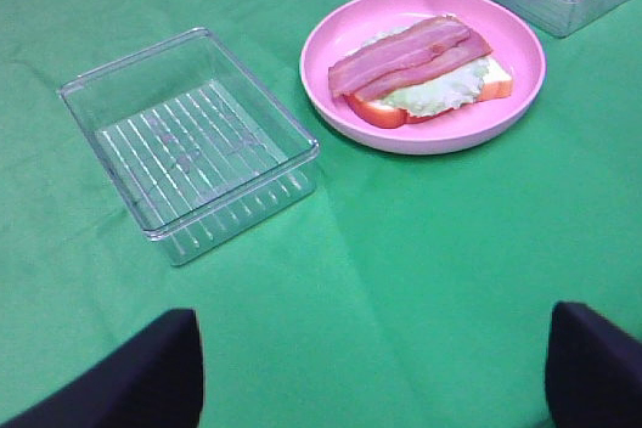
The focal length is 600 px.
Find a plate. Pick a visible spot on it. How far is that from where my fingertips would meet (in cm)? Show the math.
Where the fingertips would meet: at (371, 347), depth ≈ 12.1 cm
Plate: at (383, 10), depth ≈ 58.4 cm
Ahead = object depth - fingertip depth = 58.4 - 12.1 = 46.3 cm
Right of the fingertips ≈ 1.1 cm
Down from the fingertips ≈ -20.6 cm
Distance = √(ahead² + right² + down²) = √(46.3² + 1.1² + (-20.6)²) = 50.7 cm
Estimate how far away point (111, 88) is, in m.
0.51
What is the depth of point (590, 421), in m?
0.10
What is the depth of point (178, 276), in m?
0.42
